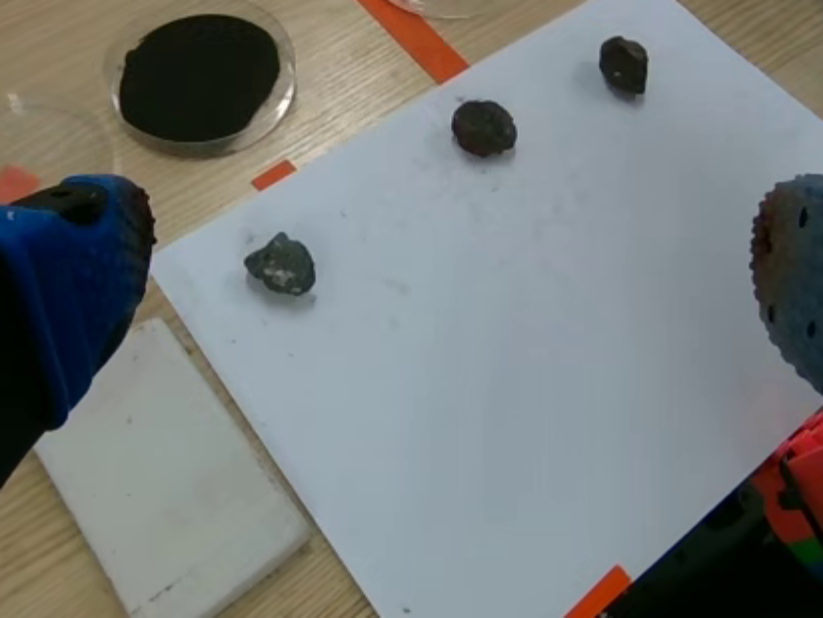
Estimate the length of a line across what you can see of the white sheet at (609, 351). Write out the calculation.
Actual size ≈ 21.1 cm
Endpoints: (436, 91), (713, 507)
Apparent size = √((713 − 436)² + (507 − 91)²) = 500 px
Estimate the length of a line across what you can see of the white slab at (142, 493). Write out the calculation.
Actual size ≈ 6.3 cm
Endpoints: (83, 535), (242, 425)
Apparent size = √((242 − 83)² + (535 − 425)²) = 193 px
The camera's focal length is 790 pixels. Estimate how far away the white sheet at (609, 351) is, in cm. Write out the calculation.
Distance from the camera = focal length × actual size / apparent size = 790 × 21.1 / 500 = 33.3 cm
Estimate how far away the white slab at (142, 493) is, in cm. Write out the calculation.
Distance from the camera = focal length × actual size / apparent size = 790 × 6.3 / 193 = 25.8 cm
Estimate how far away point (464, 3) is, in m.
0.405
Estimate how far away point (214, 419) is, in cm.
28.4
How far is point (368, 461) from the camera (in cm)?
29.0
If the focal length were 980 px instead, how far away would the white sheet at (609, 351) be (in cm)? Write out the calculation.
Distance from the camera = focal length × actual size / apparent size = 980 × 21.1 / 500 = 41.4 cm
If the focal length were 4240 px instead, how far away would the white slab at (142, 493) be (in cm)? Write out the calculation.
Distance from the camera = focal length × actual size / apparent size = 4240 × 6.3 / 193 = 138.4 cm
